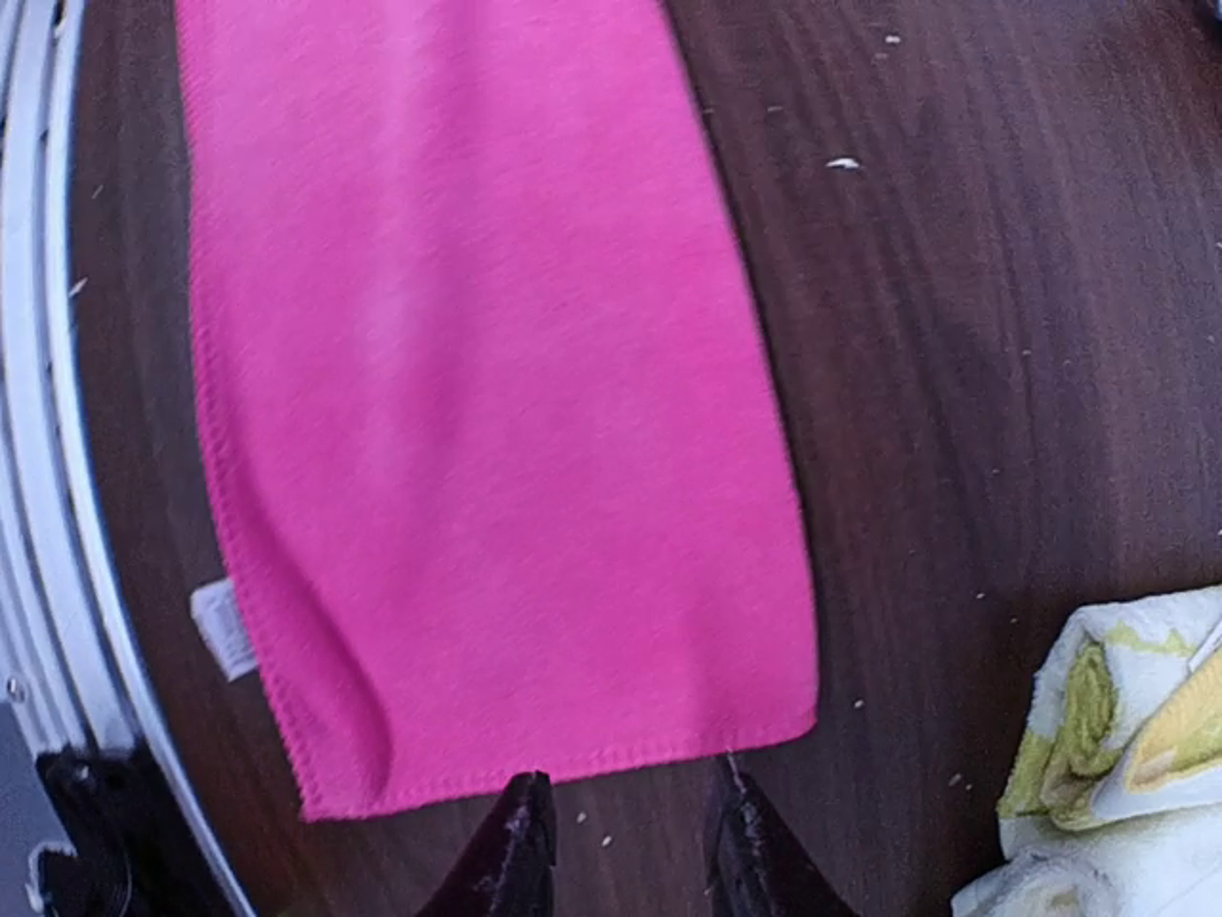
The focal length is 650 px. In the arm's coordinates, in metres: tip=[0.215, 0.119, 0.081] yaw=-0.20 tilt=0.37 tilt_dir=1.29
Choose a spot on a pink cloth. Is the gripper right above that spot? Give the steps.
Pink cloth: pixel (503, 488)
Where the gripper would land: (621, 650)
Error right in the image ≈ -0.029 m
Error up in the image ≈ 0.044 m
Image right, in the arm's axes = (cos(yaw), sin(yaw)) = (cos(-0.20), sin(-0.20)) = (0.980, -0.199)
Image up, in the arm's axes = (-sin(yaw), cos(yaw)) = (0.199, 0.980)
Move = error right × image right + error up × image up = -0.029 × (0.980, -0.199) + 0.044 × (0.199, 0.980) = (-0.020, 0.049) m
Goal = tip + move = (0.215, 0.119) + (-0.020, 0.049) = (0.195, 0.168) m
Distance to move = √((-0.020)² + 0.049²) = 0.053 m
Lined up (within 0.02 m)? 0.053 ≥ 0.02, so no
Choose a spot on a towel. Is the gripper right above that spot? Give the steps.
Towel: pixel (1110, 810)
Where the gripper would land: (621, 650)
Error right in the image ≈ 0.132 m
Error up in the image ≈ -0.047 m
Image right, in the arm's axes = (cos(yaw), sin(yaw)) = (cos(-0.20), sin(-0.20)) = (0.980, -0.199)
Image up, in the arm's axes = (-sin(yaw), cos(yaw)) = (0.199, 0.980)
Move = error right × image right + error up × image up = 0.132 × (0.980, -0.199) + (-0.047) × (0.199, 0.980) = (0.120, -0.072) m
Goal = tip + move = (0.215, 0.119) + (0.120, -0.072) = (0.335, 0.047) m
Distance to move = √(0.120² + (-0.072)²) = 0.140 m
Lined up (within 0.02 m)? 0.140 ≥ 0.02, so no
